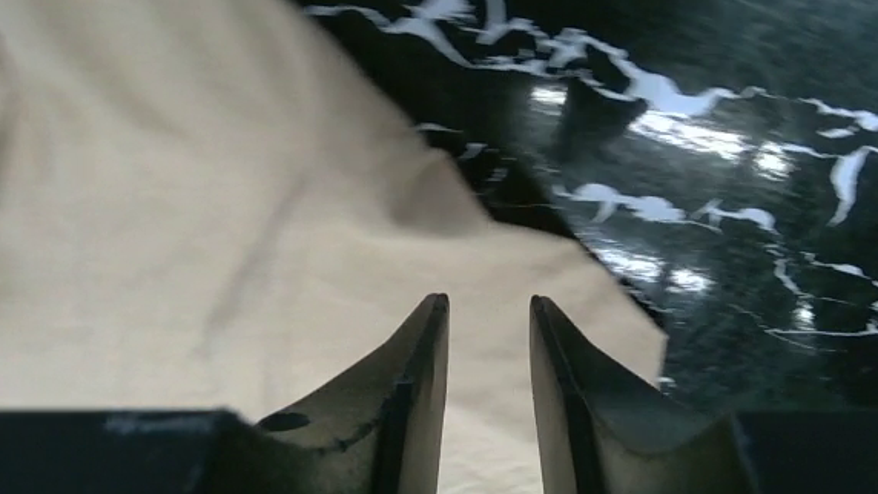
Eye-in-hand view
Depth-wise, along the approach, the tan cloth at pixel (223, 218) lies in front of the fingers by 4.3 centimetres.
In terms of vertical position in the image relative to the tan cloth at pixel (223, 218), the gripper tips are further down.
